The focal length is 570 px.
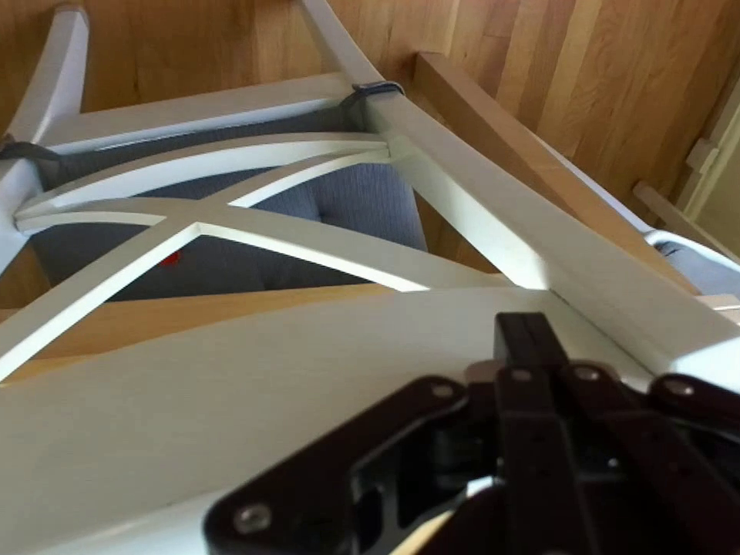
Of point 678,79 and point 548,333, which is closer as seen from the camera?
point 548,333

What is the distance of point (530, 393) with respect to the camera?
0.380ft

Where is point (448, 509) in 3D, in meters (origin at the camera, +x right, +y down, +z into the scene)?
(0.017, 0.049, 0.118)

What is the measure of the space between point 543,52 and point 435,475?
1105 millimetres

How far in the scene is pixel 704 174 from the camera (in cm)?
127.4

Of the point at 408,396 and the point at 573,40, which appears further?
the point at 573,40

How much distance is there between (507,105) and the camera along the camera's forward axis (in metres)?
1.119

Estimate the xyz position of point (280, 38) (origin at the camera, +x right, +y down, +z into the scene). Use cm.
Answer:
(-14.3, -39.1, 94.1)

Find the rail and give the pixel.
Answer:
[249,370]

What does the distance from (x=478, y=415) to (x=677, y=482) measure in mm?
45

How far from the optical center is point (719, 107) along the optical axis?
1.237 metres

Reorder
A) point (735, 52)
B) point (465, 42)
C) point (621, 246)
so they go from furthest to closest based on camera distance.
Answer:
point (735, 52)
point (465, 42)
point (621, 246)

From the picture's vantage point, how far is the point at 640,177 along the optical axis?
1.325 meters

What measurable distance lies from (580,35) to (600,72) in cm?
10.0

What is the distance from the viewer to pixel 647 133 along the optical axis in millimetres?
1248

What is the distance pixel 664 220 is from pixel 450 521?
4.421 feet

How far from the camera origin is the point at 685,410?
0.109m

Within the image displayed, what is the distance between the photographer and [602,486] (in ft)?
0.302
